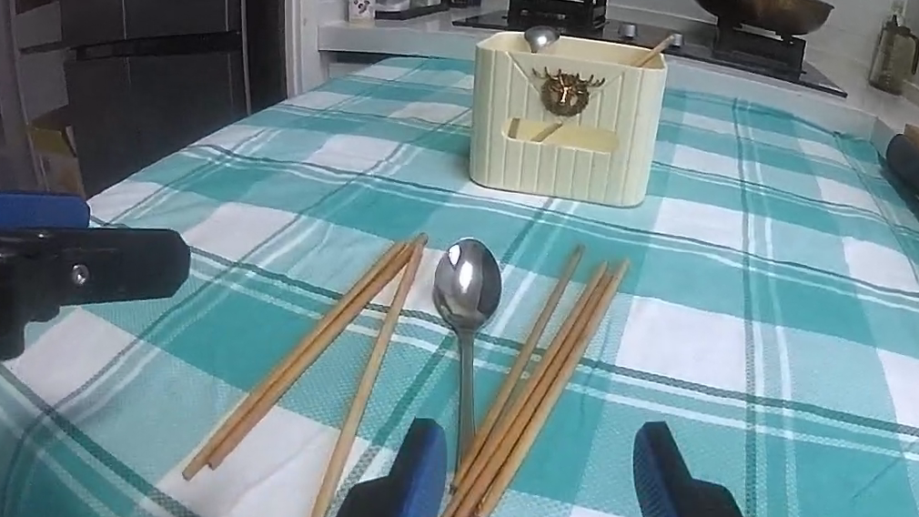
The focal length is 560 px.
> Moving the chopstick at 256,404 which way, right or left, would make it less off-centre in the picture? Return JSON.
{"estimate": "right"}
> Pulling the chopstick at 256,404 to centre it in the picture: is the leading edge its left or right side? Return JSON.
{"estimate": "right"}
